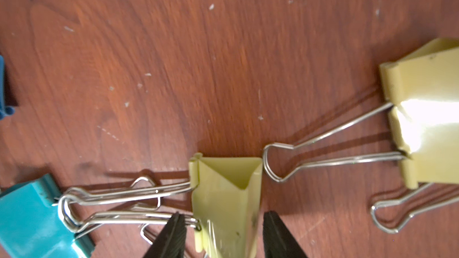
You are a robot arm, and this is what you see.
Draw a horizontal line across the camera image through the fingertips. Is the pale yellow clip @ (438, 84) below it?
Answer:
No.
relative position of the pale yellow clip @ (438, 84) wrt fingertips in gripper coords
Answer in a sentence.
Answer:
To touch the pale yellow clip @ (438, 84), the robot must shift its gripper 0.075 m to the right, 0.067 m up and 0.003 m forward.
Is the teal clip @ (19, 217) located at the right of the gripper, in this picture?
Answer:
No.
